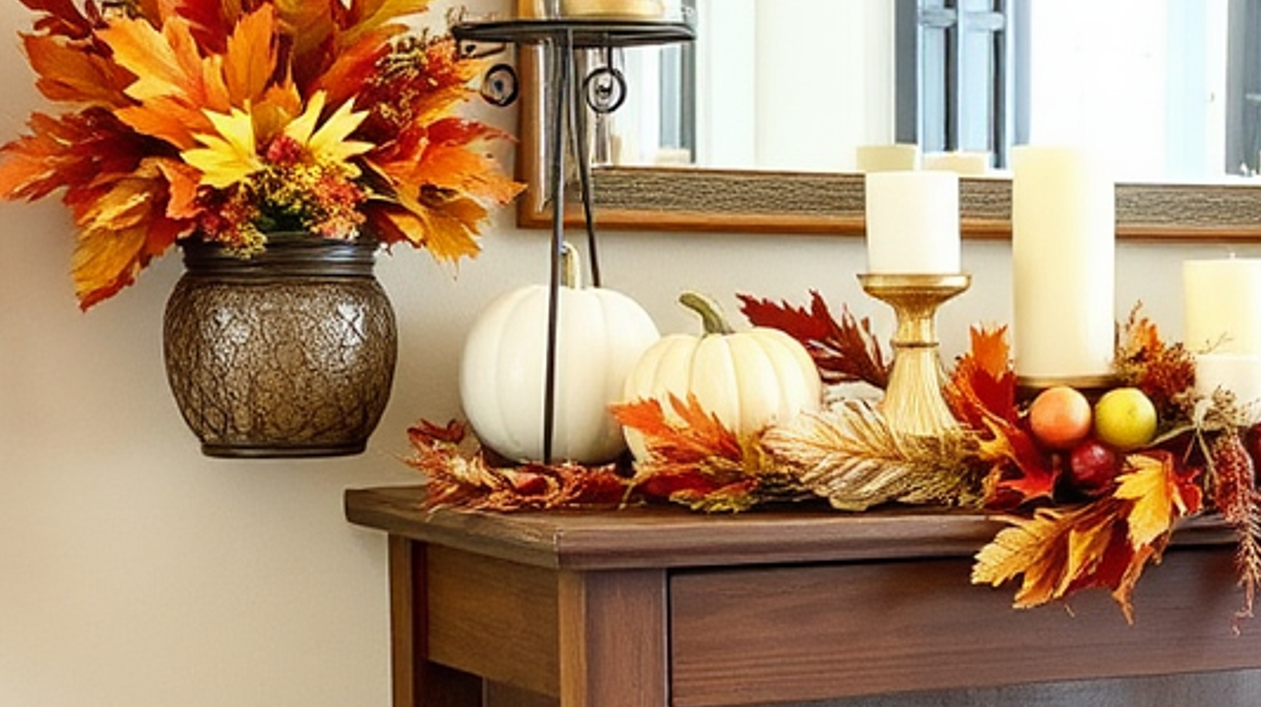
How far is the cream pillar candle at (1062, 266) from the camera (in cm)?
232.2
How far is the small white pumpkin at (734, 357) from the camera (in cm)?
228.3
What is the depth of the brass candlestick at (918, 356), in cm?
234.6
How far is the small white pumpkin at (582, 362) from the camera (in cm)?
234.0
